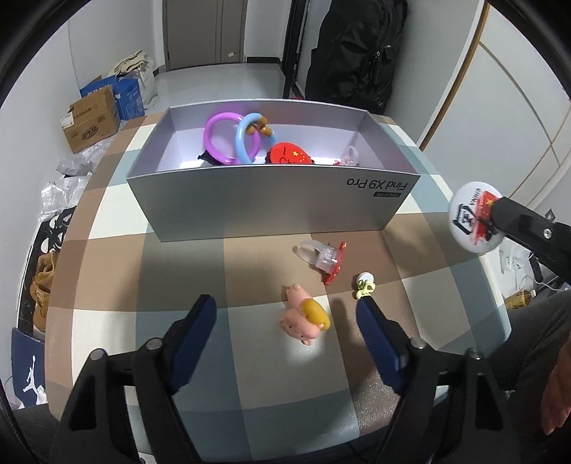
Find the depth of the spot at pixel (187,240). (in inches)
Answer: 5.9 in
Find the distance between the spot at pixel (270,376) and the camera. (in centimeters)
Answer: 10.9 cm
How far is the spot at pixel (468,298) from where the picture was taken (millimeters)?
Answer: 147 mm
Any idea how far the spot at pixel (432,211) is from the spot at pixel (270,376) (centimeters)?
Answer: 22.1 cm
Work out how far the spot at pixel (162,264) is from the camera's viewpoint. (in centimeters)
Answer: 13.6 cm
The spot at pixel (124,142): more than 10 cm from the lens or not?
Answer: yes
